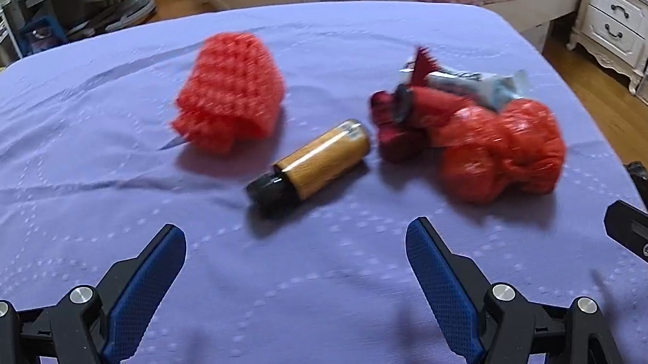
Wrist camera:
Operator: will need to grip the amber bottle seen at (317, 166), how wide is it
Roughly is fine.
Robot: 2 cm.
